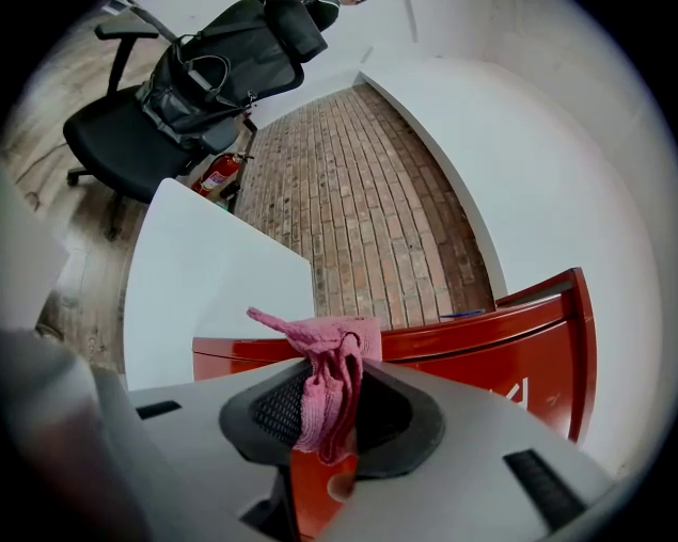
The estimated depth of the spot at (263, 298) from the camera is 41 cm.
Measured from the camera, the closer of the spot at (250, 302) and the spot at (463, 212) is the spot at (250, 302).
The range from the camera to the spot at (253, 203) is 106 cm.
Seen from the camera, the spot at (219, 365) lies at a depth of 16 cm.
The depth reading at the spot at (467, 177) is 48 cm.
